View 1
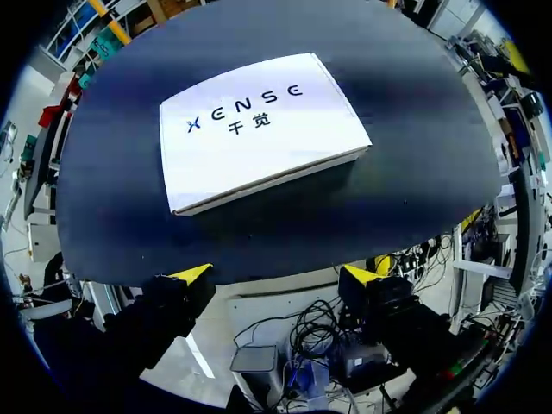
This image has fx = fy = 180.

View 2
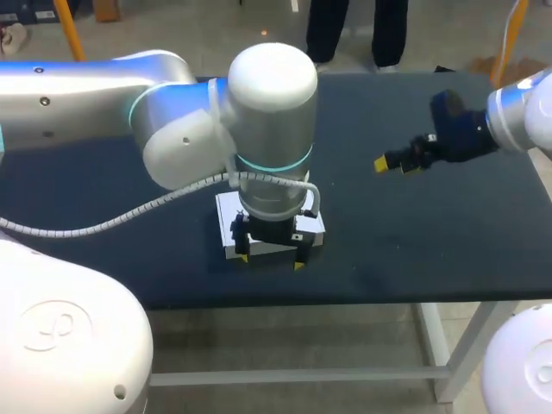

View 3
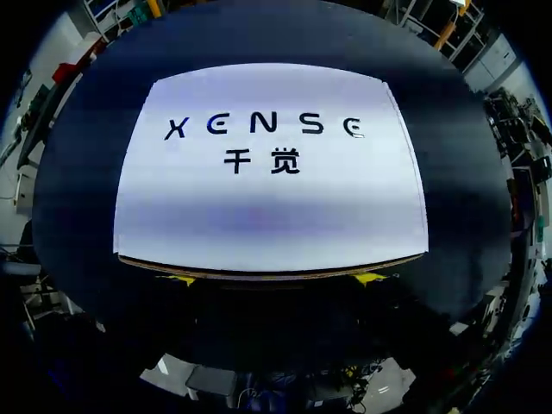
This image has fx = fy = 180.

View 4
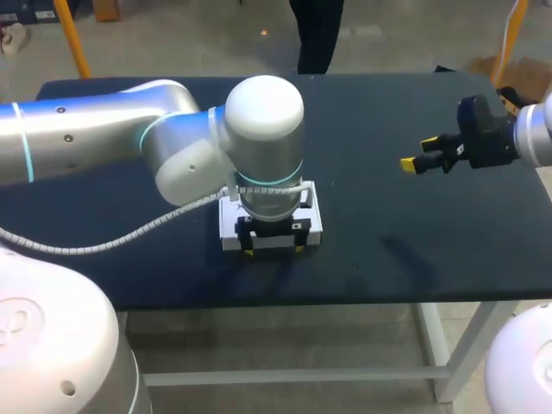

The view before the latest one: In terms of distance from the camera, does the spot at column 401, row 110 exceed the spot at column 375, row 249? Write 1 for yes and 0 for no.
1
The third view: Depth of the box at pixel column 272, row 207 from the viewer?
~0.080 meters.
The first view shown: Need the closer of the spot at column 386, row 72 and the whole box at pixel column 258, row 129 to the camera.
The whole box at pixel column 258, row 129.
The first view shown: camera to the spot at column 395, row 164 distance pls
~0.185 meters.
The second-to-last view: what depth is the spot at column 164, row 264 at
~0.072 meters.
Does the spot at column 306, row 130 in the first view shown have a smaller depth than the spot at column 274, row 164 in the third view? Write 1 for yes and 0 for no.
0
